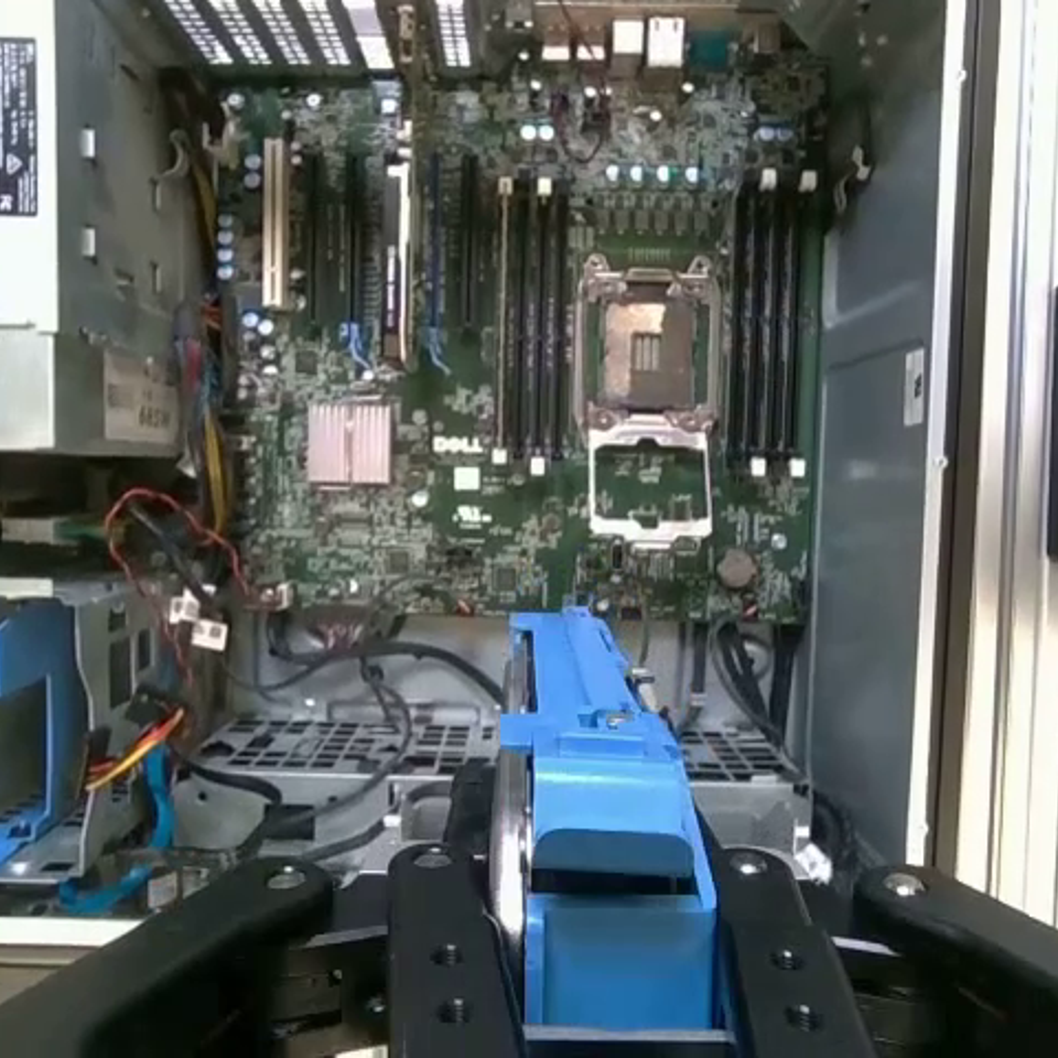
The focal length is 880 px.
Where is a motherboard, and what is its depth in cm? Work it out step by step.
Pixel: (523, 373)
Edge pixels: (509, 610), (522, 52)
Apparent size = sqrt((522 - 509)^2 + (610 - 52)^2) = 558 px
Actual size: about 29.3 cm
Depth = focal length * actual size / apparent size = 880 * 29.3 / 558 = 46.2 cm
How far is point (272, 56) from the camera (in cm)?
44.1
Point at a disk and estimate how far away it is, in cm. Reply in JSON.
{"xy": [600, 792], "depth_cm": 10.7}
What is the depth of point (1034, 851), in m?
0.50
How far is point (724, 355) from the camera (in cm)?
46.6
